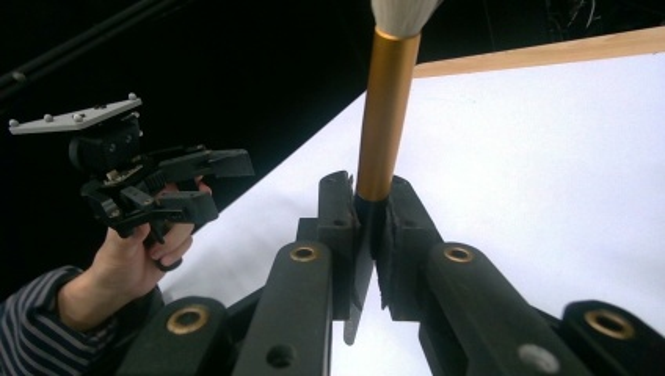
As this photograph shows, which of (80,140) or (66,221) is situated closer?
(80,140)

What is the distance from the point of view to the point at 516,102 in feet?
1.186

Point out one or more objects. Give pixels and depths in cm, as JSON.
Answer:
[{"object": "brush", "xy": [385, 110], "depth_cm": 7.3}]

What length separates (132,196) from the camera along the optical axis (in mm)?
259

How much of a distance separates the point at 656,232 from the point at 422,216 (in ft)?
0.651

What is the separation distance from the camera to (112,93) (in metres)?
0.828

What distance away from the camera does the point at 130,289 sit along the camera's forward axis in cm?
32.9

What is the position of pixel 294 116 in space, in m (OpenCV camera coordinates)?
(-0.115, -0.227, 1.064)

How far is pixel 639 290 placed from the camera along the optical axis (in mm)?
175

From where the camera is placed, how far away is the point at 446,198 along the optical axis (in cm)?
30.2

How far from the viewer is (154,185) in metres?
0.298

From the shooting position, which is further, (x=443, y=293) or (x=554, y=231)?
(x=554, y=231)

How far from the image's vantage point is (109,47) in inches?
31.85

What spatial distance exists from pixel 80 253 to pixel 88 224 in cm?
7.4

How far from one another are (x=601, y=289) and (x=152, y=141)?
3.109 ft

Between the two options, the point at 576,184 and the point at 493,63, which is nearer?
the point at 576,184

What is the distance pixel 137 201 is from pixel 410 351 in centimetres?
21.8

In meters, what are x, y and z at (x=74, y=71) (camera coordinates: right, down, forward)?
(-0.596, -0.275, 0.785)
